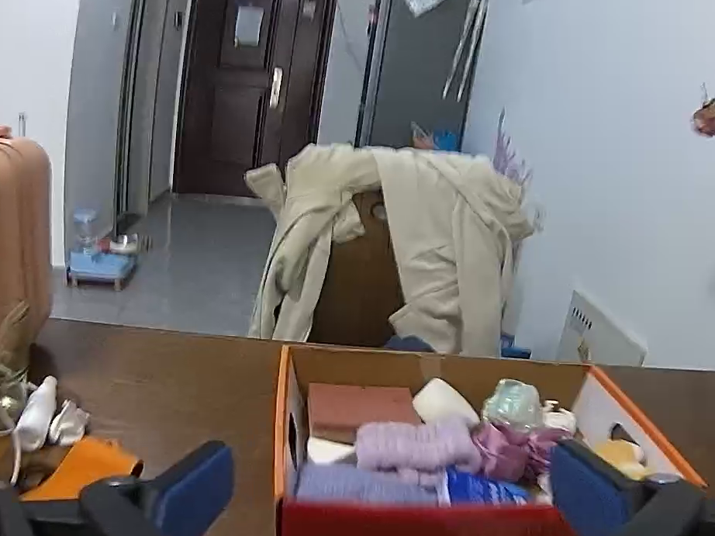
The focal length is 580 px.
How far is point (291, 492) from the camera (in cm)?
38.3
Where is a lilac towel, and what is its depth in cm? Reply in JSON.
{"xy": [416, 452], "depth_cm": 46.5}
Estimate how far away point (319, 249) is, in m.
1.171
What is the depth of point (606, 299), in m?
1.525
